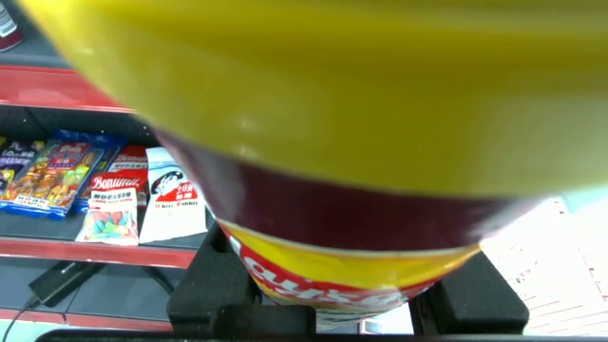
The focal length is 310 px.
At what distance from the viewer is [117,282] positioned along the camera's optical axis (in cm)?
98.1

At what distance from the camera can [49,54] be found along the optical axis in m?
0.322

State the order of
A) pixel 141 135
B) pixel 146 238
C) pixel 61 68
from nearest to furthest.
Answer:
pixel 61 68 → pixel 146 238 → pixel 141 135

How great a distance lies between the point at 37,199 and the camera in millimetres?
669

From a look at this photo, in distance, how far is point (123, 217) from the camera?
0.657 meters

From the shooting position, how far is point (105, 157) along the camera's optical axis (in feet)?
2.491

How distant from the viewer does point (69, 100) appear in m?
0.328

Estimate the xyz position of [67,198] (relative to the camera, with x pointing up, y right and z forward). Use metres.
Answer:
(-0.055, -0.509, 0.676)

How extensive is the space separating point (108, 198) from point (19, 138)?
37.8 cm

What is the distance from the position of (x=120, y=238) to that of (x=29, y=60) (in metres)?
0.424

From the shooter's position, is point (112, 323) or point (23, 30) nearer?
point (23, 30)

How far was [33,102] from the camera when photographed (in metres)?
0.330

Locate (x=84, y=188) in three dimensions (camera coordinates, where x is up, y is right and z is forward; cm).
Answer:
(-3.6, -49.1, 70.2)

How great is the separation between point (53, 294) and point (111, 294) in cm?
16.0

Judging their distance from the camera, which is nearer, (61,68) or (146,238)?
(61,68)

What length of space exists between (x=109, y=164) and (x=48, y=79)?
1.577ft

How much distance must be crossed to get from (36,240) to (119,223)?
0.170 meters

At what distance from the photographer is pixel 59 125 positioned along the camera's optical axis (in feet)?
2.608

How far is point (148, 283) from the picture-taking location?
3.212 feet

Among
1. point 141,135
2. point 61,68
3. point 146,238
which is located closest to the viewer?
point 61,68

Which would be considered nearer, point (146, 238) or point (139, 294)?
point (146, 238)

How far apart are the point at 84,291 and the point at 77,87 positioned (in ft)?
2.974

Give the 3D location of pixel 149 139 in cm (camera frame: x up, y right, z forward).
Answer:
(8.7, -39.3, 80.4)
